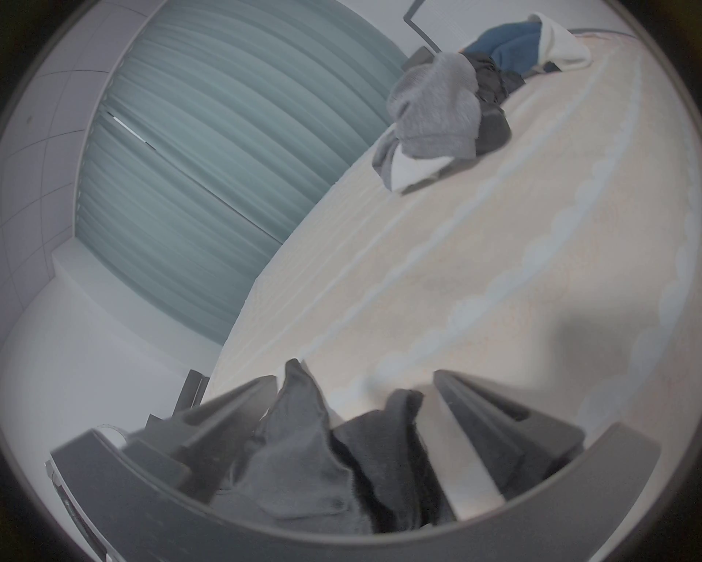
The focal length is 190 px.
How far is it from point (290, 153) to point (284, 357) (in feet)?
4.407

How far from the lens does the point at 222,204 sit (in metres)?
1.219

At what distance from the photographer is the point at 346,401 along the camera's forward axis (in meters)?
0.128

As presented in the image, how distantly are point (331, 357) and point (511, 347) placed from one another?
0.472 feet

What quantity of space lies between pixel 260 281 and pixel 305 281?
787 mm

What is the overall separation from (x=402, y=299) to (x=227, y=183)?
155.6cm

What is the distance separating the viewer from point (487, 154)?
0.492 feet

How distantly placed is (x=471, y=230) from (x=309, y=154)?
1358 mm

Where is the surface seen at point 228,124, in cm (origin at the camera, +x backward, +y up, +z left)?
(-91.3, 107.0, 83.9)

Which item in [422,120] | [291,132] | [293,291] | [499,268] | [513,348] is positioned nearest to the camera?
[513,348]

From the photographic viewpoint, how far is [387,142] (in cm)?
26.8

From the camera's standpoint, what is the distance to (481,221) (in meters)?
0.122

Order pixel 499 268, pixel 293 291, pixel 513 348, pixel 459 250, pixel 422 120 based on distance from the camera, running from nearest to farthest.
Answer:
pixel 513 348
pixel 499 268
pixel 459 250
pixel 422 120
pixel 293 291

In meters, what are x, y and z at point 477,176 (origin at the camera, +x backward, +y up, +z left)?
(-0.147, 0.101, -0.122)

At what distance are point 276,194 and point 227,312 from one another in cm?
134.1

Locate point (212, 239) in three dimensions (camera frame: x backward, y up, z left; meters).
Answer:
(-1.351, 0.354, 1.156)

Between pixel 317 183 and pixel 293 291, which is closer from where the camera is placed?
pixel 293 291

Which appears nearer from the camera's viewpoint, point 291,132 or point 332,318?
point 332,318

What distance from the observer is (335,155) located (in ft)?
3.795

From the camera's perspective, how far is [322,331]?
0.689 feet

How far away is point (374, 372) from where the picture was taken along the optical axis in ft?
0.411

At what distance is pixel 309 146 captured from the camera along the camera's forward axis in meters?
1.100

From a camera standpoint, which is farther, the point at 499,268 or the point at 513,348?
the point at 499,268
